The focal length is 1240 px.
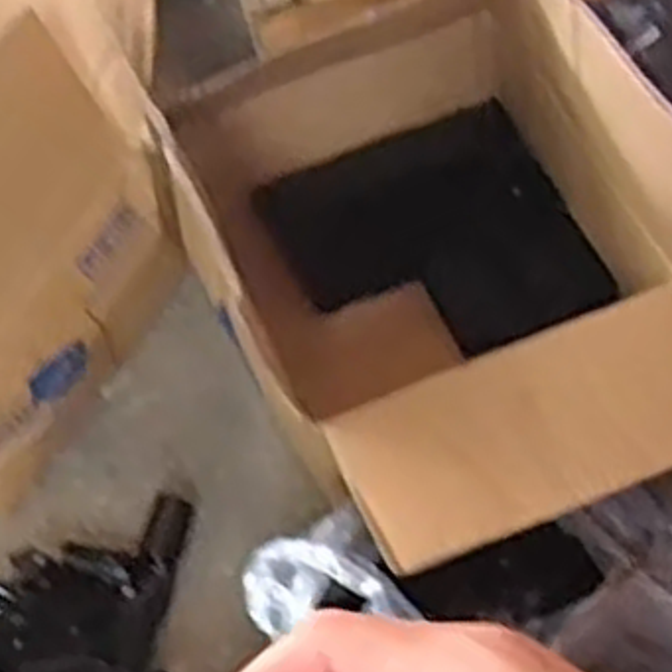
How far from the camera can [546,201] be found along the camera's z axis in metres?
1.02

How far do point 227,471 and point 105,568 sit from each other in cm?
12.7

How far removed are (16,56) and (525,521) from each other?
469 millimetres

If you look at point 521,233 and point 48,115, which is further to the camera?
point 521,233

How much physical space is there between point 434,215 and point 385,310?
86mm

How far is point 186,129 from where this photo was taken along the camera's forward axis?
106.1 centimetres

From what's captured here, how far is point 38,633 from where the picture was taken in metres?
0.86

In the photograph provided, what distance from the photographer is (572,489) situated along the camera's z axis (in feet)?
2.46

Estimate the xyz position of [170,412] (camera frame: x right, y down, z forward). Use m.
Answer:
(-0.131, 0.064, 1.022)

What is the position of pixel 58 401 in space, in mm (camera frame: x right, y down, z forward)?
(-205, 51, 961)

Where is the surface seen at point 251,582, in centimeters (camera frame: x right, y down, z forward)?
(-5.4, 15.8, 79.4)

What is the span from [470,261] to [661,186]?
0.24 m

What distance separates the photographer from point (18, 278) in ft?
3.02

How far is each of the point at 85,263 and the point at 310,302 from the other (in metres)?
0.18

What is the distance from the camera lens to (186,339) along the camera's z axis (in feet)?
3.47

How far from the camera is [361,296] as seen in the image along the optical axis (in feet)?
3.40

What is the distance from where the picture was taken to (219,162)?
3.532ft

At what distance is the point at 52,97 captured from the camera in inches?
36.60

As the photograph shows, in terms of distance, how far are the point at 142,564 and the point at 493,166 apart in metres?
0.42
